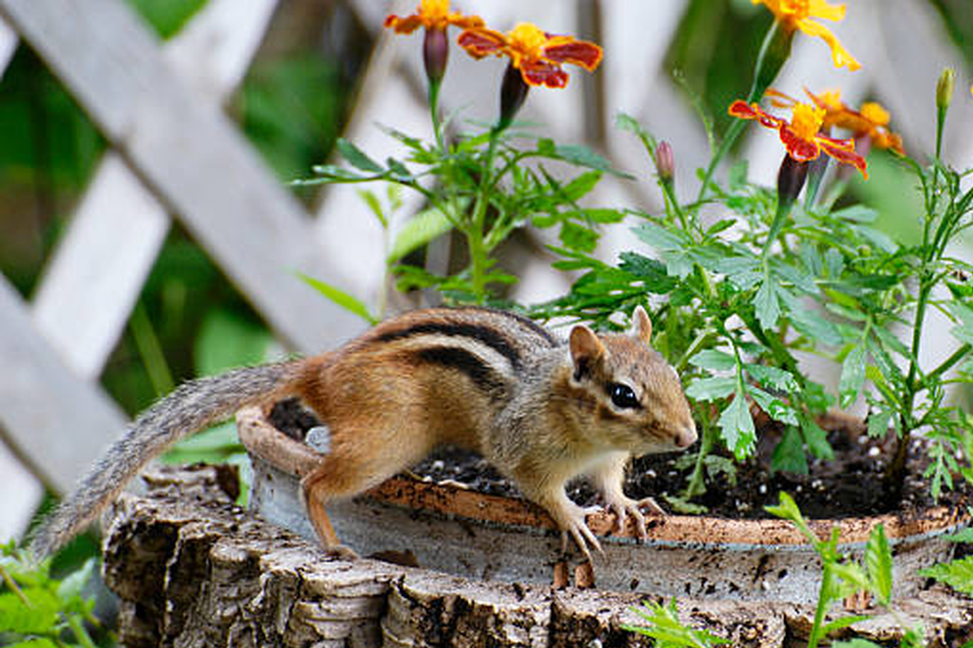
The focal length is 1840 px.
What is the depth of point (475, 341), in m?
0.611
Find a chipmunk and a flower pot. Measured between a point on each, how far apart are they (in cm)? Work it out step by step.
Chipmunk: at (440, 404), depth ≈ 60.8 cm
Flower pot: at (622, 557), depth ≈ 56.4 cm
Difference in the image plane ≈ 7.5 cm
Depth difference = 60.8 − 56.4 = 4.4 cm
Straight-line distance = √(difference in the image plane² + depth difference²) = √(7.5² + 4.4²) = 8.7 cm
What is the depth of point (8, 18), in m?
0.756
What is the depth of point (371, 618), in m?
0.556
